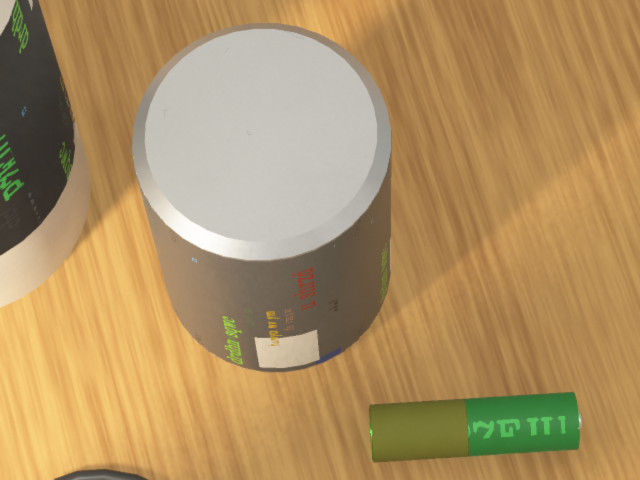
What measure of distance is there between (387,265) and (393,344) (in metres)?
0.033

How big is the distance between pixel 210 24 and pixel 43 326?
121mm

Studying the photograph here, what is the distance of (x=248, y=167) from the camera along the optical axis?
0.637 m

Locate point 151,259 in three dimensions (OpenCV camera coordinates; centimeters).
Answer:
(-5.6, 0.6, 74.6)

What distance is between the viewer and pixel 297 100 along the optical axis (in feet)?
2.113

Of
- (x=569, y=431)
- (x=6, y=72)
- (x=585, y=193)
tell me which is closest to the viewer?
(x=6, y=72)

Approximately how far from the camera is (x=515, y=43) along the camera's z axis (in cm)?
77.1

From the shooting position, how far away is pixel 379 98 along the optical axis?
64.7 centimetres

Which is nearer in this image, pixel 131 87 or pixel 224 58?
pixel 224 58

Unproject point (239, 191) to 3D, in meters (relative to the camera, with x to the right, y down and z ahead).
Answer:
(-0.023, -0.014, 0.634)

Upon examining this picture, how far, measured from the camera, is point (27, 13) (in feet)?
2.046

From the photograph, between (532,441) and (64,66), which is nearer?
(532,441)

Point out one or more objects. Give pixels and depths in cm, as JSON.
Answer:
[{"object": "can", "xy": [268, 194], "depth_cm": 63.4}]

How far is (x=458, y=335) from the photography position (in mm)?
733

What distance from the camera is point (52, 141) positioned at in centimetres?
68.2

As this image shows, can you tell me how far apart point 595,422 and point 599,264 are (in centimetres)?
5.4

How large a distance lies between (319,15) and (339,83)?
0.135m

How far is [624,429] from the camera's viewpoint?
720mm
